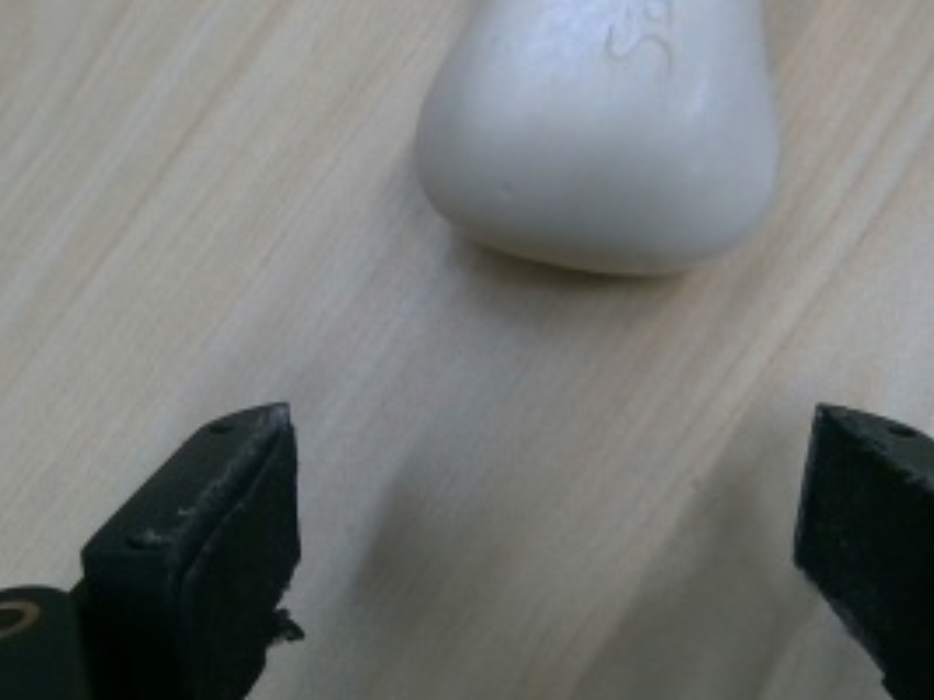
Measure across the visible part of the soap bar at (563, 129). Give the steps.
Real span ≈ 5.0 cm
Endpoints: (418, 129), (774, 129)
Span in pixels = 774 - 418 = 356 px
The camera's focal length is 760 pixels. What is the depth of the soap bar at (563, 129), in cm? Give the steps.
Distance = focal length * real span / span in pixels = 760 * 5.0 / 356 = 10.7 cm
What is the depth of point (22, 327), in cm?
13.9
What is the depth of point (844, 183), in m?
0.12
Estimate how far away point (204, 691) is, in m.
0.07
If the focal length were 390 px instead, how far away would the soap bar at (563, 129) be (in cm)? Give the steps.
Distance = focal length * real span / span in pixels = 390 * 5.0 / 356 = 5.5 cm
